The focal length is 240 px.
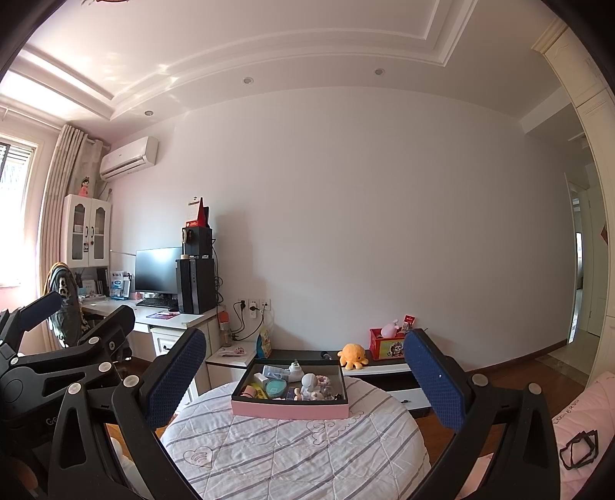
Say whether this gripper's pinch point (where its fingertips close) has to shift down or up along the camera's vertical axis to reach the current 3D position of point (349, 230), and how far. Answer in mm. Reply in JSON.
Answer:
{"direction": "up", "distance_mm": 273}

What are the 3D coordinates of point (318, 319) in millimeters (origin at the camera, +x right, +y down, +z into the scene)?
(115, 407, 1689)

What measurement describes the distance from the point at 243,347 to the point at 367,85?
2393 millimetres

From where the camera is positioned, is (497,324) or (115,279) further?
(115,279)

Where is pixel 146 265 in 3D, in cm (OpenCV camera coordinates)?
(-130.5, 1.9, 167.2)

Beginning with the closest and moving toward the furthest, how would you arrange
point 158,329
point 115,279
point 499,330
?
1. point 158,329
2. point 499,330
3. point 115,279

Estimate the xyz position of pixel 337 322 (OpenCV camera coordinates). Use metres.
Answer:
(0.249, 0.430, 1.675)

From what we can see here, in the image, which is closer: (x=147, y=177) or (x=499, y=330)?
(x=499, y=330)

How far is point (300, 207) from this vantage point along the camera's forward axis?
1707mm

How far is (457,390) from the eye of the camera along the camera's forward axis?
0.066 meters

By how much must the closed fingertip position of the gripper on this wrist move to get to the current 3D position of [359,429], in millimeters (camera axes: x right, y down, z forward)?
(124, 331, 291)

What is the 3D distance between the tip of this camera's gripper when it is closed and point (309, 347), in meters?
1.672

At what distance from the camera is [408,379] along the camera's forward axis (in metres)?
1.286

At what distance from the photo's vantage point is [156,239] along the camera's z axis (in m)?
1.845

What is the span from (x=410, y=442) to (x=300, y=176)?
172.1 cm

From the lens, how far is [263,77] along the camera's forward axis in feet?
4.942

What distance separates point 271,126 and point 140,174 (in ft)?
4.717

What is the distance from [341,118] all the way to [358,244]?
41.71 inches

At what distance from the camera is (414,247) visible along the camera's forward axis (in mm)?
1618

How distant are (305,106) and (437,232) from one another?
4.874 feet

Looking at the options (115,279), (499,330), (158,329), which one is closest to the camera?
(158,329)

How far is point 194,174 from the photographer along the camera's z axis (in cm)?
180.6

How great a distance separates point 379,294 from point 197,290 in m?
1.256

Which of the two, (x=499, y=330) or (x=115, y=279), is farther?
(x=115, y=279)

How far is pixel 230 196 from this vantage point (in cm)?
176.5

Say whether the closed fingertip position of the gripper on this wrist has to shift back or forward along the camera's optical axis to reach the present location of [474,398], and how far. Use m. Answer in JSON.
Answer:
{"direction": "back", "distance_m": 0.070}

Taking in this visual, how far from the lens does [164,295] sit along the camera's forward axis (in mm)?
1732
